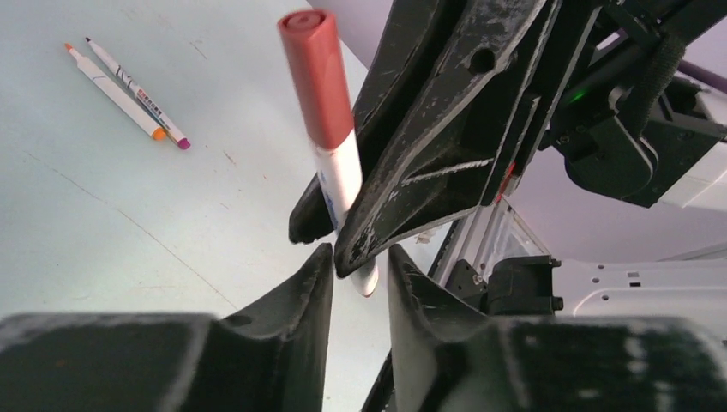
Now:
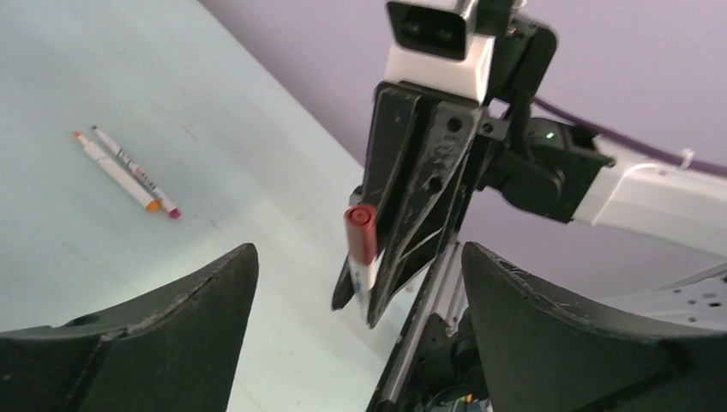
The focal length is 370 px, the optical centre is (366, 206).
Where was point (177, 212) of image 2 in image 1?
[186, 142]
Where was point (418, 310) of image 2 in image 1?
[445, 253]
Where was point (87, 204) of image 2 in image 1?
[85, 130]
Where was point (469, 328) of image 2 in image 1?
[504, 281]
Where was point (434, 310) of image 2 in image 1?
[461, 255]
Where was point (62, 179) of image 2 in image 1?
[54, 100]
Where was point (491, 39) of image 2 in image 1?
out of view
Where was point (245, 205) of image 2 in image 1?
[262, 136]
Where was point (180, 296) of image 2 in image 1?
on the gripper
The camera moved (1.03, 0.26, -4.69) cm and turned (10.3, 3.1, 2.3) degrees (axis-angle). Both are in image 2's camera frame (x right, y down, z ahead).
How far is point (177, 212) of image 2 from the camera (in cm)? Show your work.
In image 1: (186, 142)
Lens distortion: small
Without the rotation = (186, 142) rotated by (-10.3, -3.1, -2.3) degrees = (162, 216)
Shift in x = 162 - 177 = -15 px
Pixels from centre = 162 - 366 = -204 px
Depth = (focal length * move right - pixels from centre * move ahead) / shift = (370 * 1.03 - (-204) * (-4.69)) / (-15) = (381.1 - 956.76) / (-15) = -575.66 / (-15) = 38.4 cm
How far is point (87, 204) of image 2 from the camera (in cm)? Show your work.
In image 1: (85, 130)
Lens distortion: small
Without the rotation = (85, 130) rotated by (-10.3, -3.1, -2.3) degrees = (56, 208)
Shift in x = 56 - 87 = -31 px
Pixels from centre = 56 - 366 = -310 px
Depth = (focal length * move right - pixels from centre * move ahead) / shift = (370 * 1.03 - (-310) * (-4.69)) / (-31) = (381.1 - 1453.9) / (-31) = -1072.8 / (-31) = 34.6 cm
